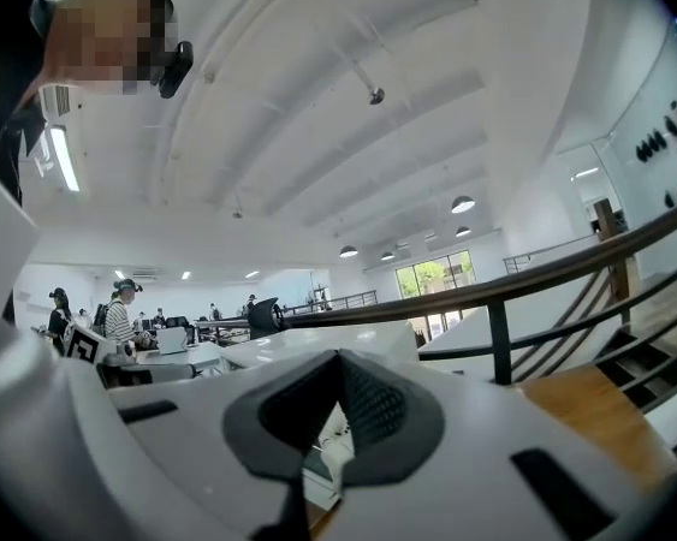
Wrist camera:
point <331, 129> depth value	252.5 cm
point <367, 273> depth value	614.2 cm
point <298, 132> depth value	247.9 cm
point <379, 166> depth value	362.8 cm
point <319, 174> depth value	354.0 cm
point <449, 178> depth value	402.6 cm
